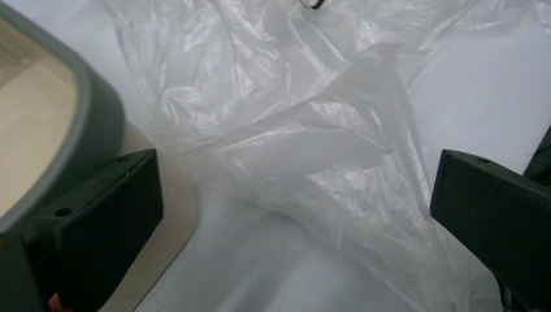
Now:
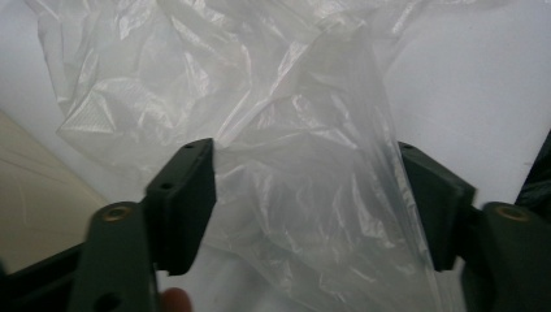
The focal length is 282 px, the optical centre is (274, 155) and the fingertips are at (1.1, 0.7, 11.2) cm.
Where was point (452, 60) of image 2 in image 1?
[470, 72]
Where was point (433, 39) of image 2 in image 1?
[454, 55]
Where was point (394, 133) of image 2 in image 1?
[416, 137]
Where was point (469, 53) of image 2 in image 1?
[484, 68]
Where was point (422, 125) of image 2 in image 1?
[444, 121]
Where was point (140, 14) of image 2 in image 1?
[201, 33]
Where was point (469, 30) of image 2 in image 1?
[484, 49]
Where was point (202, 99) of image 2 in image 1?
[244, 100]
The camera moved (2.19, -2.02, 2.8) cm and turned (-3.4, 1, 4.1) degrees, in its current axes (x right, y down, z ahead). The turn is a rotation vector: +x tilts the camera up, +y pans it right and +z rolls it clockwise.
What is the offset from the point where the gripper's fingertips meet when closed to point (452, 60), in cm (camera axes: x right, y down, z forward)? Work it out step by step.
Same point in image 1: (470, 72)
Lens distortion: small
Without the rotation = (470, 72) rotated by (3.4, -1, -4.1) degrees = (460, 41)
Disparity in y = 41 - 60 = -19 px
Pixels from centre = 41 - 155 = -114 px
Depth = (focal length * move down - pixels from centre * move ahead) / disparity = (282 * (-2.02) - (-114) * 2.8) / (-19) = (-569.64 - (-319.2)) / (-19) = -250.44 / (-19) = 13.2 cm
Right of the camera = (x - centre x) * depth / focal length = (452 - 274) * 13.2 / 282 = 8.3 cm
Down from the camera = (y - centre y) * depth / focal length = (60 - 155) * 13.2 / 282 = -4.4 cm
Offset = (right, down, depth) - fingertips = (8.3, -4.4, 13.2) - (1.1, 0.7, 11.2) = (7.2, -5.1, 2.0) cm
Is that point where the fingertips would close? no
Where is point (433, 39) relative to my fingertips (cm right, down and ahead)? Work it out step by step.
Same point in image 1: (454, 55)
Lens distortion: small
Without the rotation = (454, 55) rotated by (3.4, -1, -4.1) degrees = (443, 24)
Disparity in y = 24 - 39 = -15 px
Pixels from centre = 24 - 155 = -131 px
Depth = (focal length * move down - pixels from centre * move ahead) / disparity = (282 * (-2.02) - (-131) * 2.8) / (-15) = (-569.64 - (-366.8)) / (-15) = -202.84 / (-15) = 13.5 cm
Right of the camera = (x - centre x) * depth / focal length = (433 - 274) * 13.5 / 282 = 7.6 cm
Down from the camera = (y - centre y) * depth / focal length = (39 - 155) * 13.5 / 282 = -5.6 cm
Offset = (right, down, depth) - fingertips = (7.6, -5.6, 13.5) - (1.1, 0.7, 11.2) = (6.5, -6.3, 2.3) cm
Is that point where the fingertips would close? no
